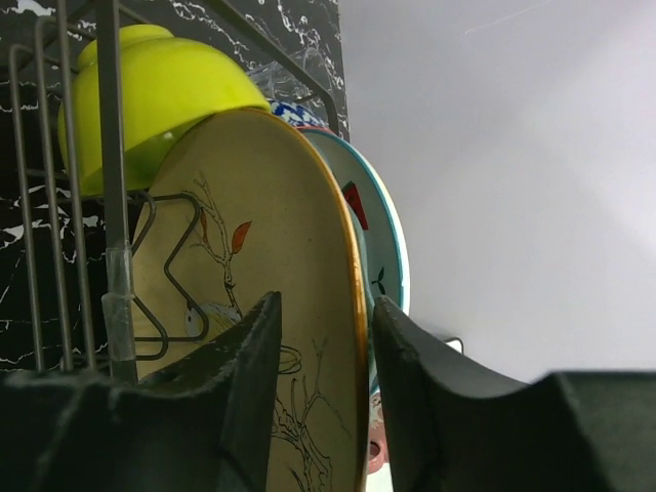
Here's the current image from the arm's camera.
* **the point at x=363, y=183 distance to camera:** 23.3 cm
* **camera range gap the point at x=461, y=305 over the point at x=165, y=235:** 55.6 cm
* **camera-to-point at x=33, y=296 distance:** 20.1 cm
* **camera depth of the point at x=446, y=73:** 73.6 cm
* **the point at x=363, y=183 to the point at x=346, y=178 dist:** 1.4 cm
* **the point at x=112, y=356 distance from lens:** 13.7 cm
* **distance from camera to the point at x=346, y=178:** 24.2 cm
